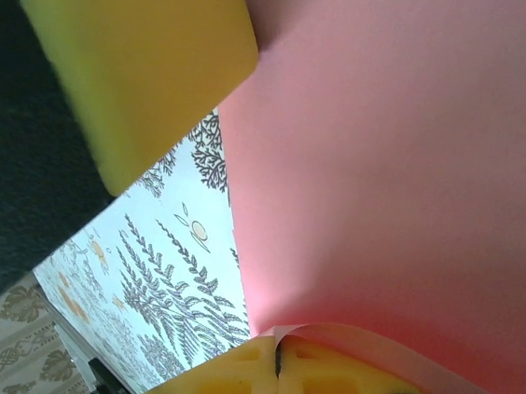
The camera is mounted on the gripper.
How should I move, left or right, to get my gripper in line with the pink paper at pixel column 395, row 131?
right
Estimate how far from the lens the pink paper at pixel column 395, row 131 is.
approximately 6.0 cm
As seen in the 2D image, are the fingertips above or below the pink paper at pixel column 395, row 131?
below
